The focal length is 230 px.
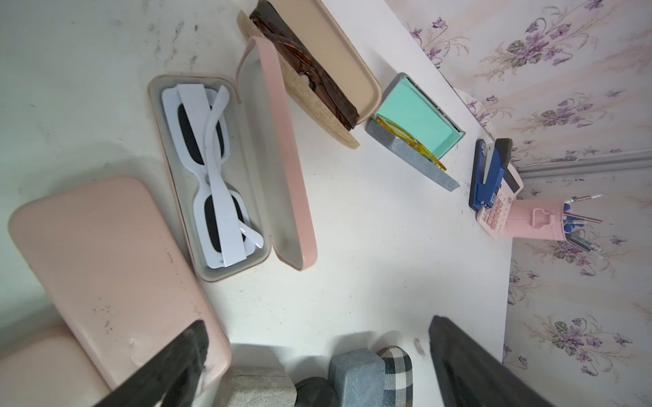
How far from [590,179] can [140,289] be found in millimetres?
973

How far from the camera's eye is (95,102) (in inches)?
6.80

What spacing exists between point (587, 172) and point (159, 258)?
95.4 centimetres

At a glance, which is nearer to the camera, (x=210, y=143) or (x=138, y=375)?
(x=138, y=375)

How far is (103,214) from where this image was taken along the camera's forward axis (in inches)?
6.06

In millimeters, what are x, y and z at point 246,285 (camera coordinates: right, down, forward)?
(-75, 78, 225)

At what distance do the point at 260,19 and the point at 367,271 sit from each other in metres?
0.297

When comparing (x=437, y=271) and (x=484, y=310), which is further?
(x=484, y=310)

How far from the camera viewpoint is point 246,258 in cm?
22.1

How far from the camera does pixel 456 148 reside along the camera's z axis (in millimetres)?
464

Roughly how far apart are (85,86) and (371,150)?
29.2cm

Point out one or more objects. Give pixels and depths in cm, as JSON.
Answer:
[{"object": "open pink case", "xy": [282, 158], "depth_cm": 16.8}, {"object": "tabletop", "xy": [370, 246], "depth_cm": 31.6}]

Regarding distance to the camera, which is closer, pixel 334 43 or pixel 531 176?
pixel 334 43

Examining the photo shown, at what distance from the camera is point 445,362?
0.087 meters

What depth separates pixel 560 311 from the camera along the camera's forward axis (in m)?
0.587

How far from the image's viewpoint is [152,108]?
0.187 m

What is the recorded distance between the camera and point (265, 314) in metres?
0.234

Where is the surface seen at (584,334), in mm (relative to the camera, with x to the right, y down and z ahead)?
(630, 302, 548)
